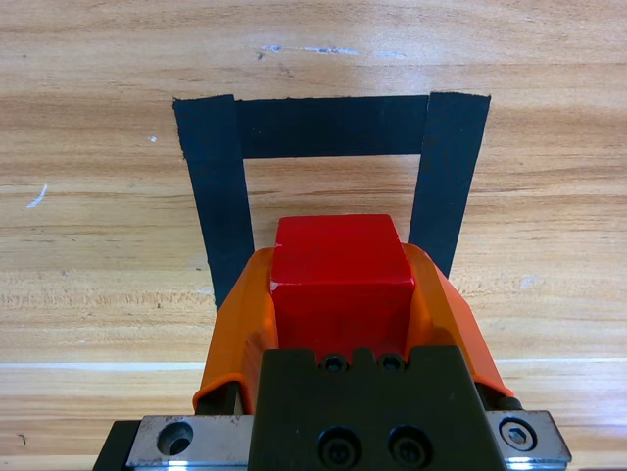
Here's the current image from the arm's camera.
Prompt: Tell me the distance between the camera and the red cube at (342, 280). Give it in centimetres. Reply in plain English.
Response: Roughly 10.8 centimetres.

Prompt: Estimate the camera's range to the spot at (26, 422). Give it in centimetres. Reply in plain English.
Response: I'd say 22.7 centimetres.

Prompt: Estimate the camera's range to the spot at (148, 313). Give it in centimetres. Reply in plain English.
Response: 17.7 centimetres, roughly.

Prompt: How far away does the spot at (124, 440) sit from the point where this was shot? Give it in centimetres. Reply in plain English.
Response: Approximately 7.3 centimetres.

